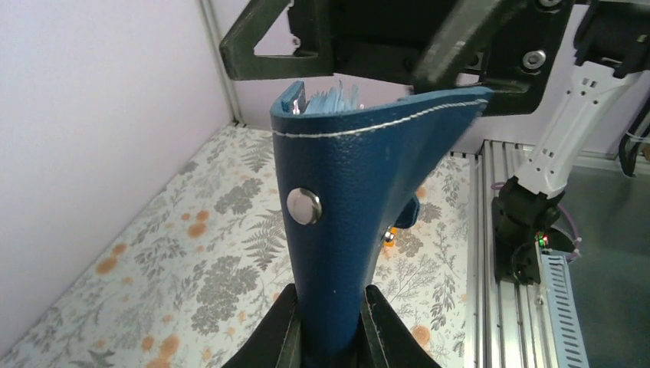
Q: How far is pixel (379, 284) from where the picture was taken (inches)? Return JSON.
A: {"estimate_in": 23.1}
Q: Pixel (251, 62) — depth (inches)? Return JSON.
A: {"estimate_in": 5.5}
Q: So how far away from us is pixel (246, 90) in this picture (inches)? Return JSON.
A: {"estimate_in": 38.5}
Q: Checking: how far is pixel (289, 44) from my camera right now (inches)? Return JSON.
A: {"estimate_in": 32.7}
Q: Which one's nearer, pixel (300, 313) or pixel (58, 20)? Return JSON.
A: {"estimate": "pixel (300, 313)"}
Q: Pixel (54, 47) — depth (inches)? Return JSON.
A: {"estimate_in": 20.7}
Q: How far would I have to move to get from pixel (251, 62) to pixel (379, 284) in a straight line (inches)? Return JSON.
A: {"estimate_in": 20.4}
